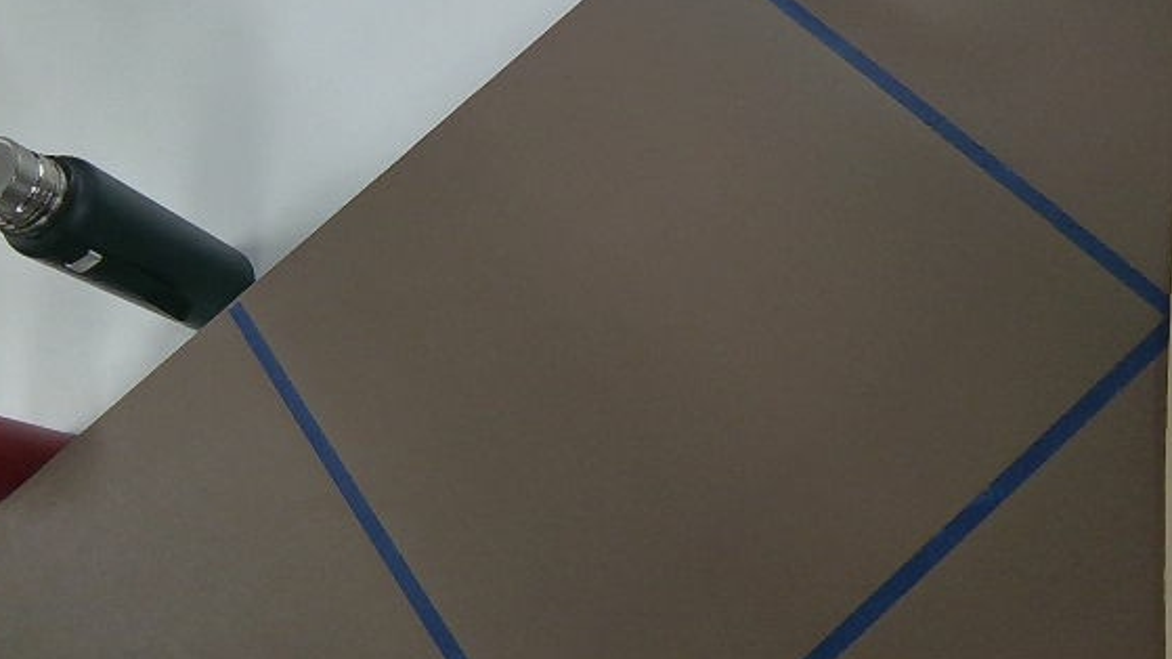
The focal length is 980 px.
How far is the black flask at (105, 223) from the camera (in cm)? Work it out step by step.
Real span ≈ 6.7 cm
Opposite edges: (79, 276), (125, 184)
Apparent span = √((125 - 79)² + (276 - 184)²) = 103 px
Distance from the camera = focal length × real span / apparent span = 980 × 6.7 / 103 = 63.7 cm
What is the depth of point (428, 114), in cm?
80.2
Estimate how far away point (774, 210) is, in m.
0.579
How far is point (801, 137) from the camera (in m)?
0.592
